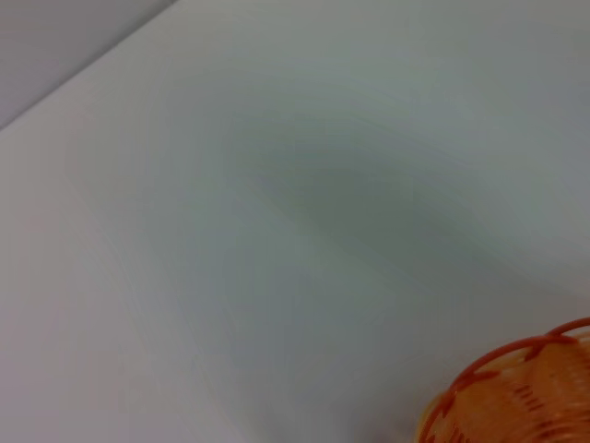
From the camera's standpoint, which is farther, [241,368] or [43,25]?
[43,25]

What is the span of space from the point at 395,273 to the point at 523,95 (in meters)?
0.14

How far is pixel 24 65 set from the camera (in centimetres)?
30.4

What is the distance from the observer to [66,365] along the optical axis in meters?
0.24

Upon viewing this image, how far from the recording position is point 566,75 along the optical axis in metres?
0.32

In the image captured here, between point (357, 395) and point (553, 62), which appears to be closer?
point (357, 395)

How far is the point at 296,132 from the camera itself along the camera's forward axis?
0.30 metres

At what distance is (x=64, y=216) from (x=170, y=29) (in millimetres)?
139

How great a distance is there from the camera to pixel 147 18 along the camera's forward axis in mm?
352

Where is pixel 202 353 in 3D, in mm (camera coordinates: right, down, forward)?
(-37, 56, 243)

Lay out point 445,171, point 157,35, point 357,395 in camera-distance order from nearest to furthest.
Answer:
point 357,395 < point 445,171 < point 157,35

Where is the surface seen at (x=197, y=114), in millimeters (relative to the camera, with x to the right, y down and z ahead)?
(-51, -61, 312)

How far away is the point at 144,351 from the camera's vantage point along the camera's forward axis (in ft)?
0.80

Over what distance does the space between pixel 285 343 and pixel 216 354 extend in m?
0.03

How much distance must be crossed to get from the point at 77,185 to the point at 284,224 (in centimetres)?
10.9

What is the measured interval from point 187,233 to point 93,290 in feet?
0.16

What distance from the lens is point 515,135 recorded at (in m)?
0.30

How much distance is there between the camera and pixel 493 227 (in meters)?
0.27

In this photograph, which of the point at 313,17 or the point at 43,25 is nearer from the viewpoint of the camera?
the point at 43,25

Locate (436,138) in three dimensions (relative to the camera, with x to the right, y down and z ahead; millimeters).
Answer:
(78, -45, 300)

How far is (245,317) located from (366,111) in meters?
0.14

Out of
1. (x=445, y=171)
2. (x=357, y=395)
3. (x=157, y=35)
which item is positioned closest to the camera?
(x=357, y=395)

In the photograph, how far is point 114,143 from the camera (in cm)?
30.3
